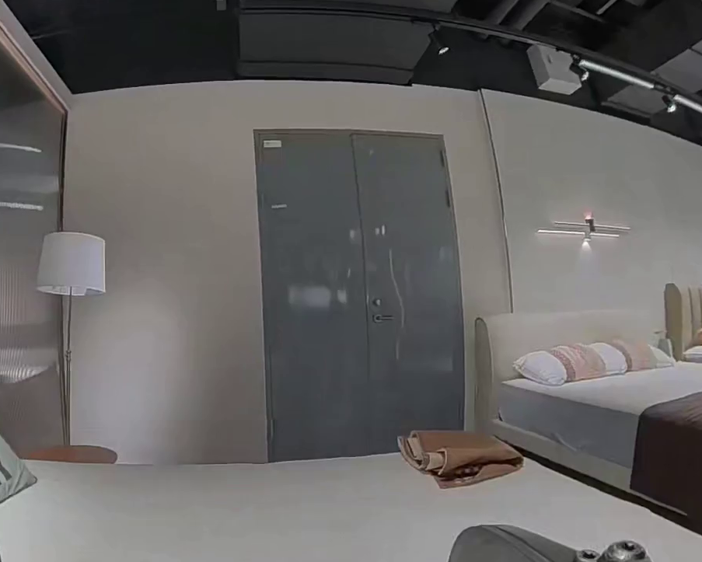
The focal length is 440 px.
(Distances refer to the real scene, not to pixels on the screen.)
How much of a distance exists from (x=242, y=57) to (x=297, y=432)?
8.673 feet

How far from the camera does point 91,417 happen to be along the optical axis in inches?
96.79

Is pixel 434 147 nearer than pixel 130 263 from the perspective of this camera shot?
No

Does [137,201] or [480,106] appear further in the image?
[480,106]

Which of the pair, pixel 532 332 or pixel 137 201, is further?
pixel 532 332

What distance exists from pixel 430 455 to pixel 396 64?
2.871 meters

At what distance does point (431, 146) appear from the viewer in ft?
11.018

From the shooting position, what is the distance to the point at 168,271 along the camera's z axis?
2.743 metres

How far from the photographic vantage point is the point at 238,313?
2.833 meters

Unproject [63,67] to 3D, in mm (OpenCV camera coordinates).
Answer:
(-2141, -1794, 2743)

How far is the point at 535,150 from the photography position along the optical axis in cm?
360.8

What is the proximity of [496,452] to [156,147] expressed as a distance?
2.820 meters

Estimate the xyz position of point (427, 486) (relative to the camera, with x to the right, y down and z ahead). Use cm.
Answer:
(21.9, 51.0, 105.5)

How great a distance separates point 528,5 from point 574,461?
3446mm

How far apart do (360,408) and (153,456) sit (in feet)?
4.771

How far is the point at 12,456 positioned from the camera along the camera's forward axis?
33.65 inches

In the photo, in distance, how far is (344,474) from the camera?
3.786 feet

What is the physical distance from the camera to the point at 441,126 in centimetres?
340.3

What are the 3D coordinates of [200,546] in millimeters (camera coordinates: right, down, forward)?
(-257, 500, 693)

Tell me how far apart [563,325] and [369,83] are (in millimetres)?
2337

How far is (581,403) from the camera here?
2.154 meters
